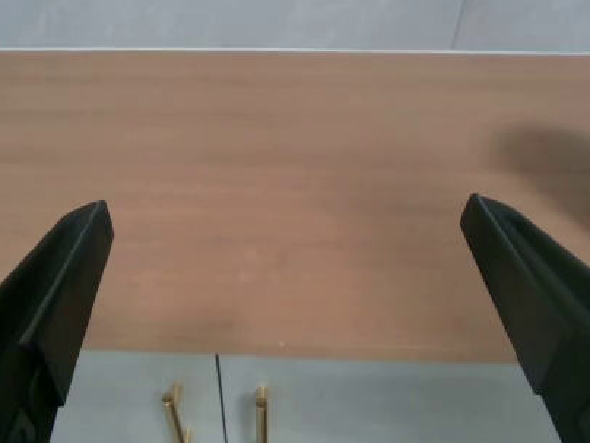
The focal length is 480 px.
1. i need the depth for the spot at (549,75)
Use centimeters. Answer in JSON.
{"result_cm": 79.7}
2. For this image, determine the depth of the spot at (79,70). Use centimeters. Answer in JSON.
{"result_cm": 72.9}
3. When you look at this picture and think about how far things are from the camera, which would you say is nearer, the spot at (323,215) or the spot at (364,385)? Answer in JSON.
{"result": "spot at (364,385)"}
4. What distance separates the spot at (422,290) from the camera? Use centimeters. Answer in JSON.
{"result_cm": 40.1}
